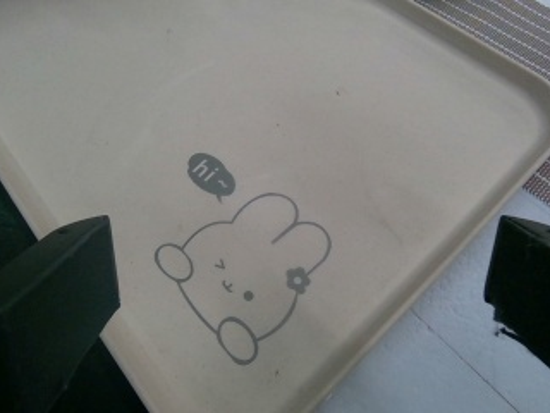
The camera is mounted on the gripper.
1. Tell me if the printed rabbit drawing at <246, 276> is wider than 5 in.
No.
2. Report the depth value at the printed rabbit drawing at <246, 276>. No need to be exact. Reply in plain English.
Close to 7 in.
